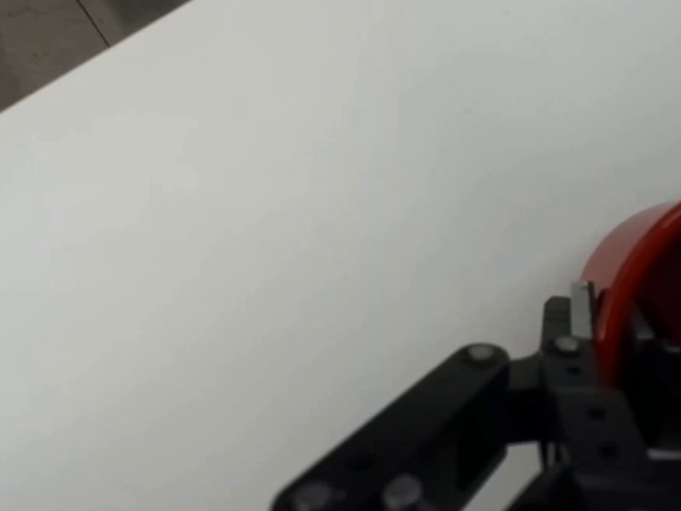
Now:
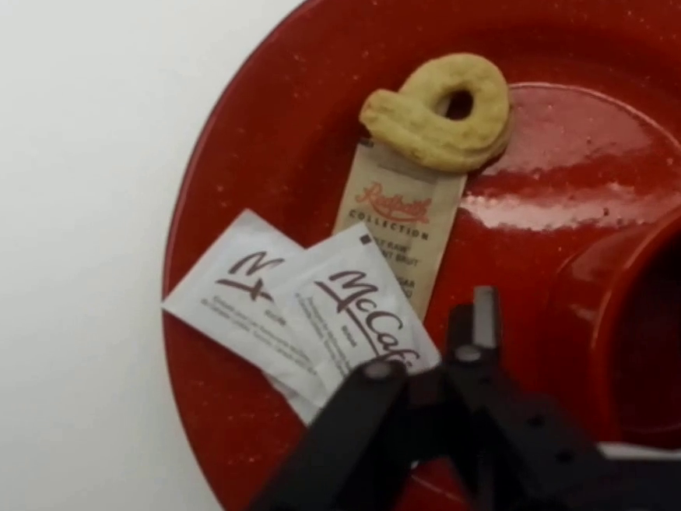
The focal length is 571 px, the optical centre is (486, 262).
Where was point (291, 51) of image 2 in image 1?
out of view
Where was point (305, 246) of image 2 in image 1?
out of view
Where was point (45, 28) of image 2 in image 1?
[570, 158]
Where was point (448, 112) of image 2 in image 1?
out of view
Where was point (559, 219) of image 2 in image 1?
out of view
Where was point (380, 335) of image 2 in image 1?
out of view
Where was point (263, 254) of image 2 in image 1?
out of view
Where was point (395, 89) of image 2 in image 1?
out of view
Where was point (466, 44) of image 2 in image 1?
out of view
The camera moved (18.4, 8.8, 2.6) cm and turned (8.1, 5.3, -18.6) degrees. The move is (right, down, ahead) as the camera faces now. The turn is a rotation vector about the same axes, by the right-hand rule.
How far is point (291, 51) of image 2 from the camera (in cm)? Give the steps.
In image 1: out of view, so can't triangulate
Depth ≈ 19.4 cm
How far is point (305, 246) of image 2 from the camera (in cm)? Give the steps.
In image 1: out of view, so can't triangulate
Depth ≈ 20.2 cm
